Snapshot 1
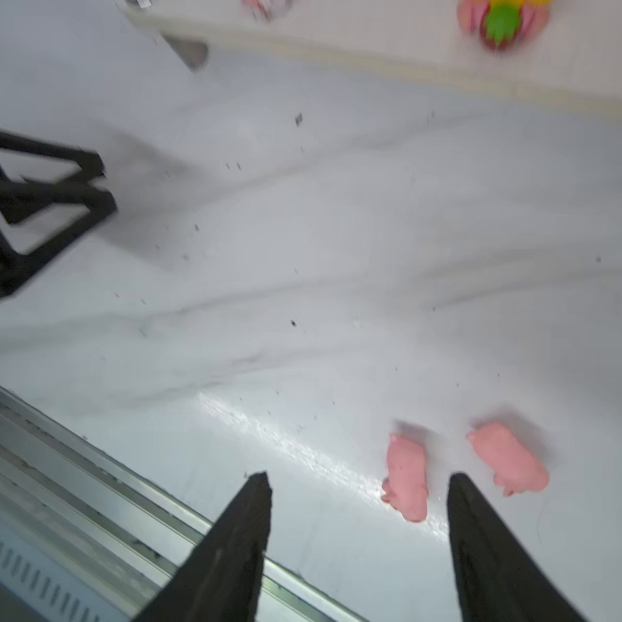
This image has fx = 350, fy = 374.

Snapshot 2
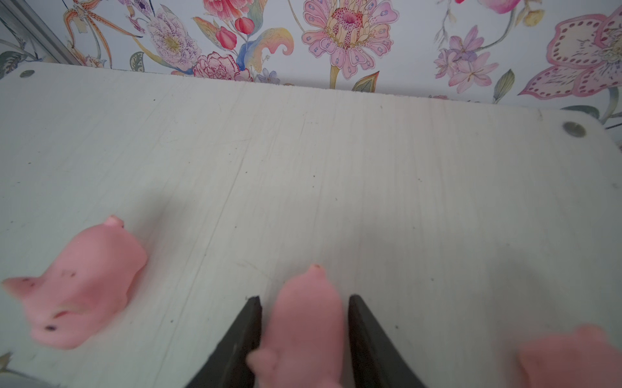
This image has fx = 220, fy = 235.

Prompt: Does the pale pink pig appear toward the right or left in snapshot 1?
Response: Right.

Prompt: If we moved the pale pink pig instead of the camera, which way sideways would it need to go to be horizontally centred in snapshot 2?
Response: Right.

